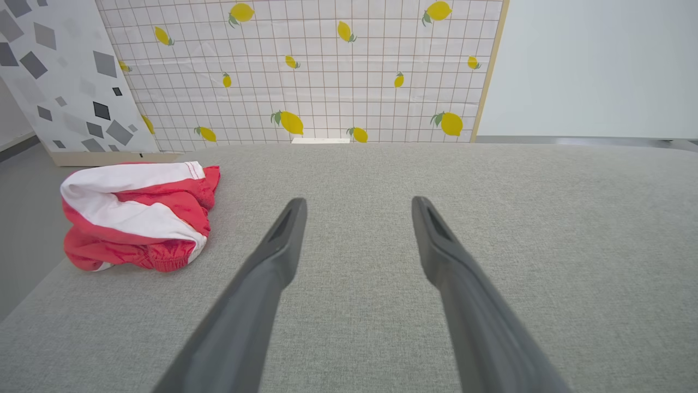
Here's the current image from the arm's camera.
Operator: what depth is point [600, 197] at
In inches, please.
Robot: 13.1 in
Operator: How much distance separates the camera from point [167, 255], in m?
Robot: 0.245 m
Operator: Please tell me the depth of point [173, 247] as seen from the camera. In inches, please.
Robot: 9.8 in
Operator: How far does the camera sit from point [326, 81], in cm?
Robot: 89.6 cm
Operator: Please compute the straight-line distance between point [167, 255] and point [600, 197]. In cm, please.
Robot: 50.9 cm
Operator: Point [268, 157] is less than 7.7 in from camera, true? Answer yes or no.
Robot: no
